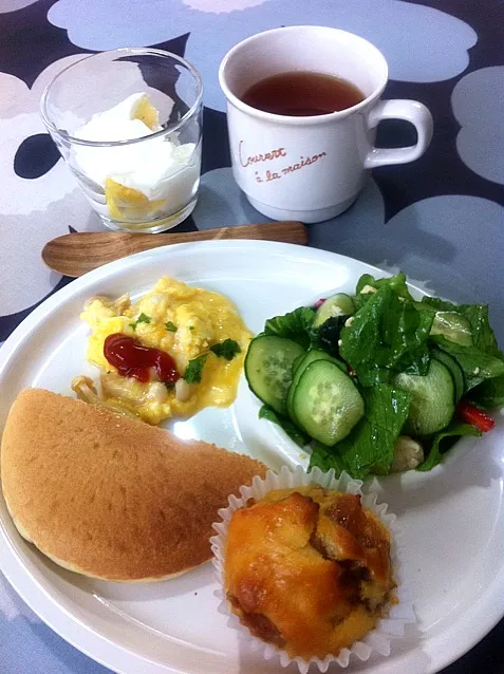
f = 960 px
**Question:** will need to grip the muffin at (308,569), how wide is it
[a] 67 millimeters [b] 32 millimeters
**Answer:** a

**Question:** The white mug at (318,142) width?
[a] 46 millimeters [b] 95 millimeters [c] 22 millimeters
**Answer:** b

**Question:** What's the real length of the wooden spoon at (127,244), longest dimension?
[a] 551 millimeters [b] 135 millimeters [c] 345 millimeters [d] 216 millimeters
**Answer:** b

